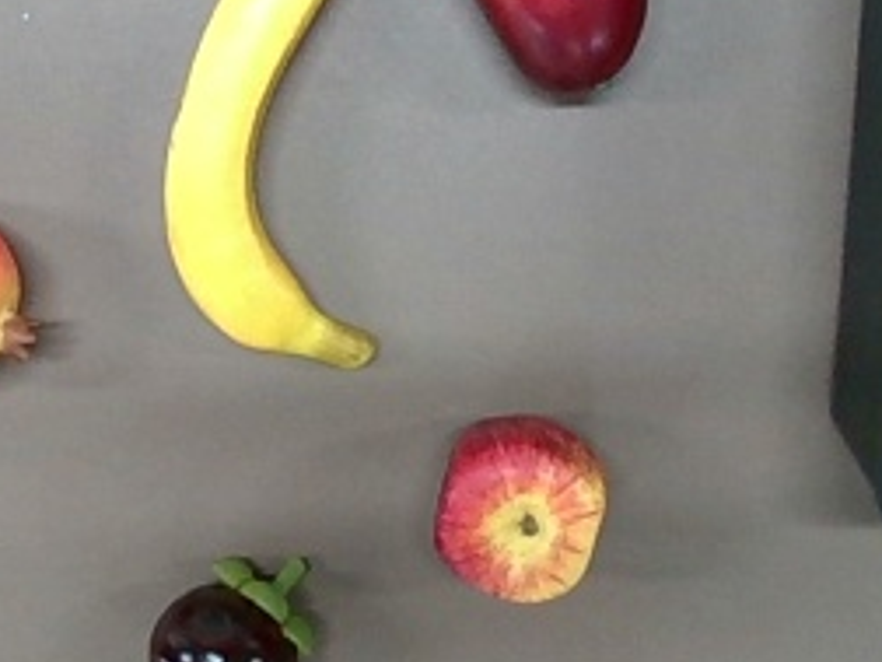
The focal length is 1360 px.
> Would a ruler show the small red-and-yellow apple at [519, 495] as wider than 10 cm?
nope
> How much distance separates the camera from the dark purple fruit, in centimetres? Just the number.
53.3
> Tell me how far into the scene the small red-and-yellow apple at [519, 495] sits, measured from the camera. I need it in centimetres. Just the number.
50.6
